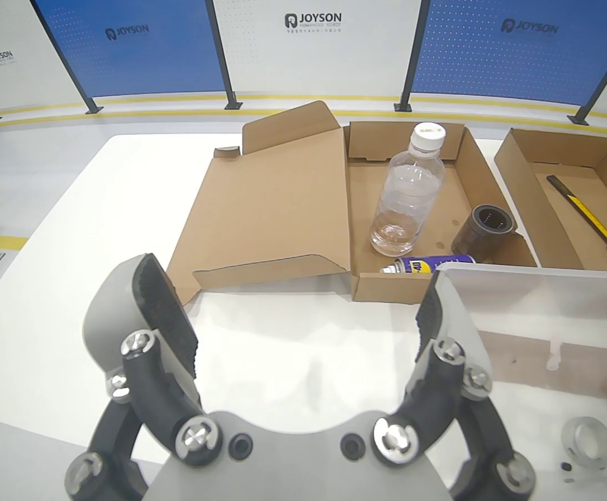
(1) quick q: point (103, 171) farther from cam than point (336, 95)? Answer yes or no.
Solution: No
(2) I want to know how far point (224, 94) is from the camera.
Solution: 7.8 feet
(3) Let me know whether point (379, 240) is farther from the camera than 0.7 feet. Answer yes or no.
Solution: Yes
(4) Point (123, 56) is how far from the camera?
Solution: 7.1 feet
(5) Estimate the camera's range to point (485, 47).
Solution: 6.1 feet
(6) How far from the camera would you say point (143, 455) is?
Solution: 0.9 feet
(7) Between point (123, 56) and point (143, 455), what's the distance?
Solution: 9.9 feet
